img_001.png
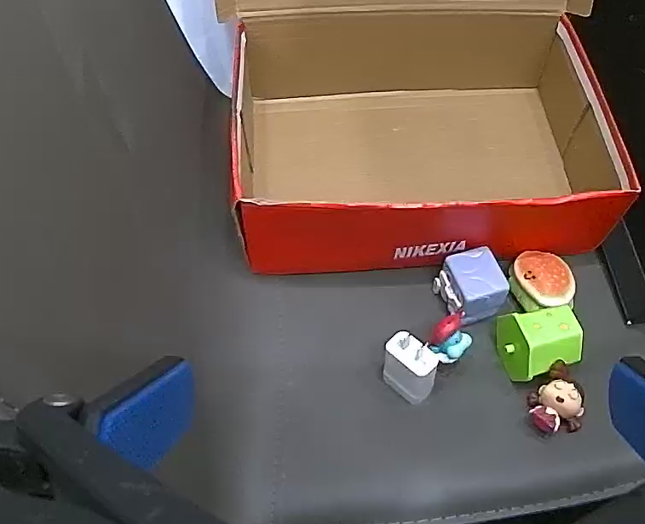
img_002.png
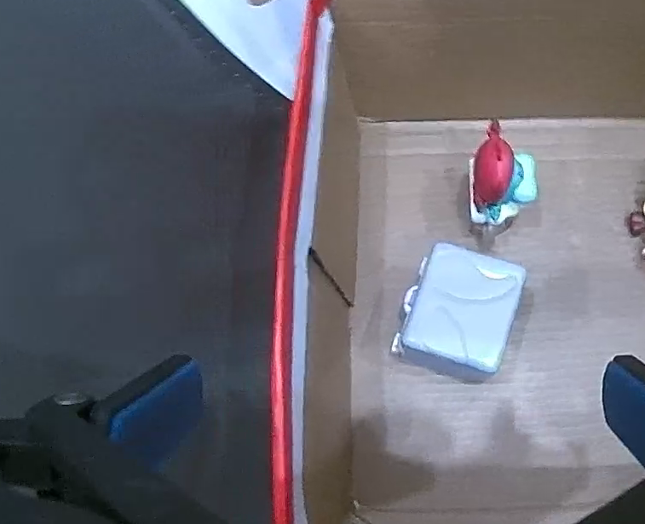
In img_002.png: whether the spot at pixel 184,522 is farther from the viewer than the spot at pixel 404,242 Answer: No
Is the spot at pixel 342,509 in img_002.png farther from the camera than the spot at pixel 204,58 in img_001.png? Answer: No
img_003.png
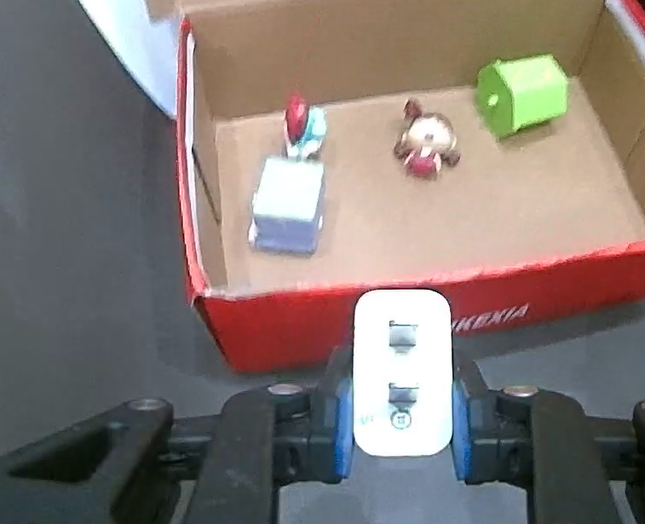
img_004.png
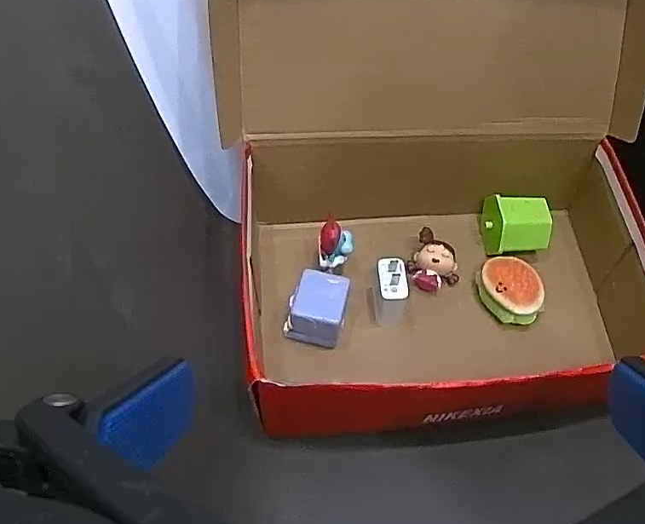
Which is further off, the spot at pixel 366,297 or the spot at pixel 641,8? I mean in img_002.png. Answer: spot at pixel 366,297
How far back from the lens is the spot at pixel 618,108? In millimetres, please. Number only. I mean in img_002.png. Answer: 299
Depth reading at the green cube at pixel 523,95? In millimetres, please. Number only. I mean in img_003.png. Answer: 429
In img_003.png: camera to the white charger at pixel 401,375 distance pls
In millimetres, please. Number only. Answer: 125
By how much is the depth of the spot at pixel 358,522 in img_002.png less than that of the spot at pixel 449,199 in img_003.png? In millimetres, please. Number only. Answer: 158
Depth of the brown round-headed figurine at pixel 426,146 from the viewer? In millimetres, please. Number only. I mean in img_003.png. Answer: 443
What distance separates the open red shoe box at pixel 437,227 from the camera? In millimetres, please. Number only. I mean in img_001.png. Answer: 570
